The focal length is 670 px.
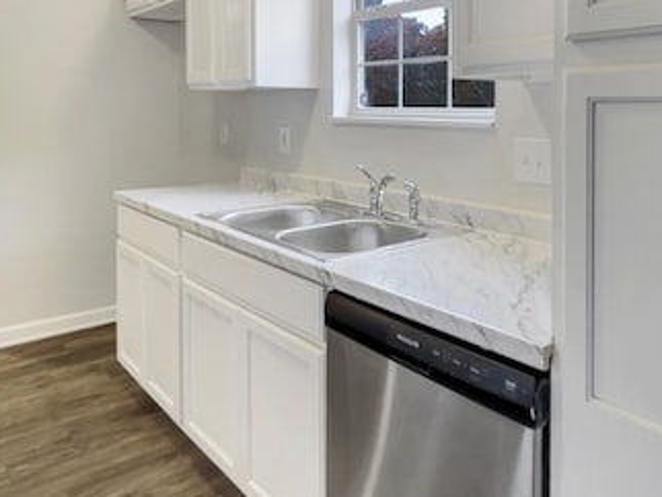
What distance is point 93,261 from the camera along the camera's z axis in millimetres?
4207

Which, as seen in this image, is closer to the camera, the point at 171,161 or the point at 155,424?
the point at 155,424

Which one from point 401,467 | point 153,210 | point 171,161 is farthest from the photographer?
point 171,161

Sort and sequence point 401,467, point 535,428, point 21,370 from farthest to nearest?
point 21,370
point 401,467
point 535,428

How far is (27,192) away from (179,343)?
192cm

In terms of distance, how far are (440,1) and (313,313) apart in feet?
4.35

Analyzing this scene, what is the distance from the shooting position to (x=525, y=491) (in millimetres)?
1065

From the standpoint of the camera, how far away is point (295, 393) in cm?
178

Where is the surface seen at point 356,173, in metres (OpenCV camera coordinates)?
(0.12, -0.31, 2.79)

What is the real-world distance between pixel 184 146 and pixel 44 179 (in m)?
0.82

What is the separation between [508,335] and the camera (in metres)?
1.09

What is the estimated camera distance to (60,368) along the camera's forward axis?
3566 millimetres

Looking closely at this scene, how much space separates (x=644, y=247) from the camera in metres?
0.85

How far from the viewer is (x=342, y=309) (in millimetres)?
1531

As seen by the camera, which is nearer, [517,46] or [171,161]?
[517,46]

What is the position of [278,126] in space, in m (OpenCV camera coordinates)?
(-0.24, -0.59, 3.33)

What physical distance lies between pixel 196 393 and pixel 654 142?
1930mm

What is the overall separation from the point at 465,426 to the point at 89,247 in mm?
3452

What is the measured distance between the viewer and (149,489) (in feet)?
7.80

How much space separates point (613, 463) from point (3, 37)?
3825 millimetres

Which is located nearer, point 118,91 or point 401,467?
point 401,467

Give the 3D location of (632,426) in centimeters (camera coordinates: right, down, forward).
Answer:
(42, 25, 88)

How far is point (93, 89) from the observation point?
4.06m
